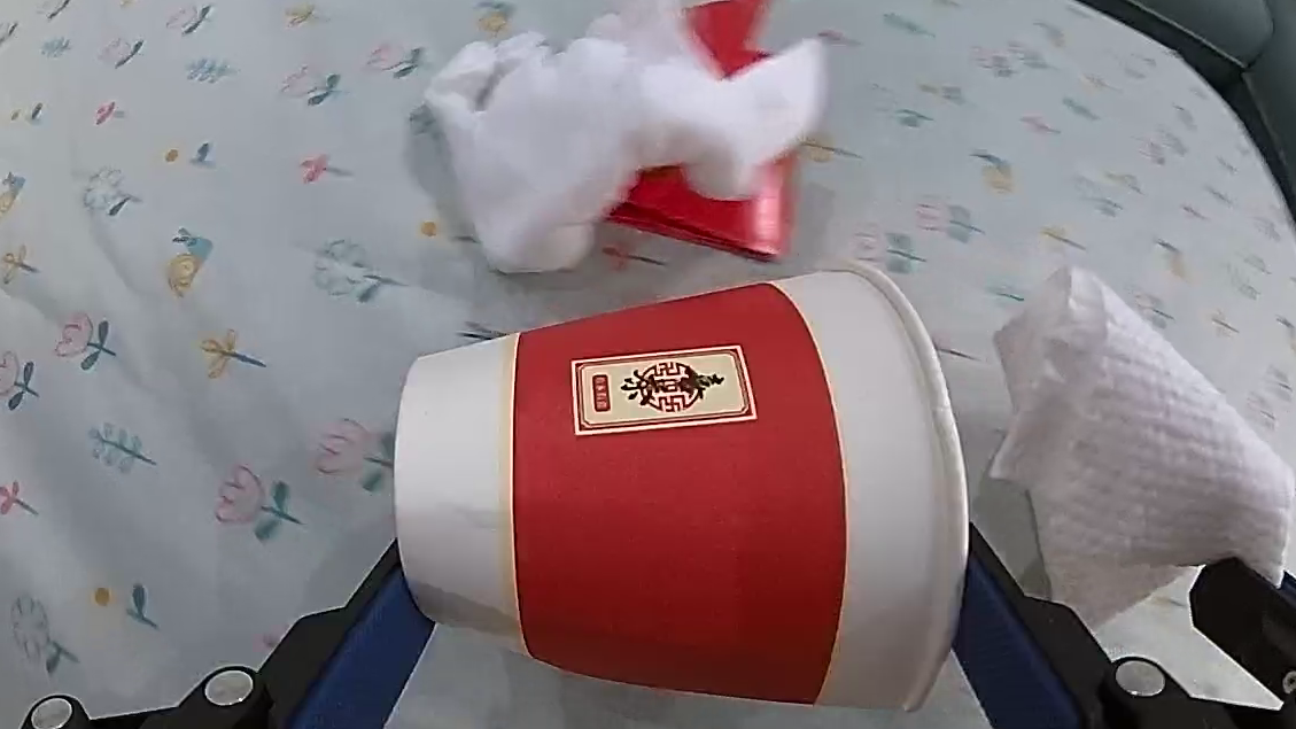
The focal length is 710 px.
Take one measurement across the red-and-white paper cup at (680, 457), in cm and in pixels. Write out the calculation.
Physical size ≈ 6.5 cm
Opposite edges: (680, 300), (680, 689)
Size in the image = 689 − 300 = 389 px
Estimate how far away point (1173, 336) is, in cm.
23.1
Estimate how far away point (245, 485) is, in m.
0.15
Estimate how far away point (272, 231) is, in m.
0.18
